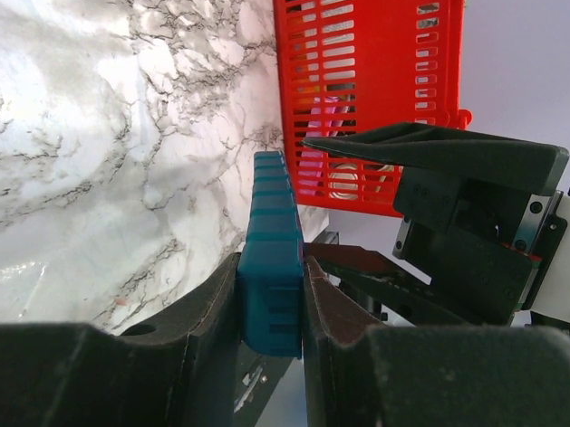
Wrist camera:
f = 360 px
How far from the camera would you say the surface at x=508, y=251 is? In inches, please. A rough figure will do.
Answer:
7
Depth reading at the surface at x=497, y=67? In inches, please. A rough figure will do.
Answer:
28
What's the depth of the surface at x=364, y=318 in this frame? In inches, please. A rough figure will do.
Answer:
3
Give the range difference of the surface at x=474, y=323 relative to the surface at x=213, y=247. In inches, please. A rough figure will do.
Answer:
-7
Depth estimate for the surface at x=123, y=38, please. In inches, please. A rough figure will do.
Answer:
9
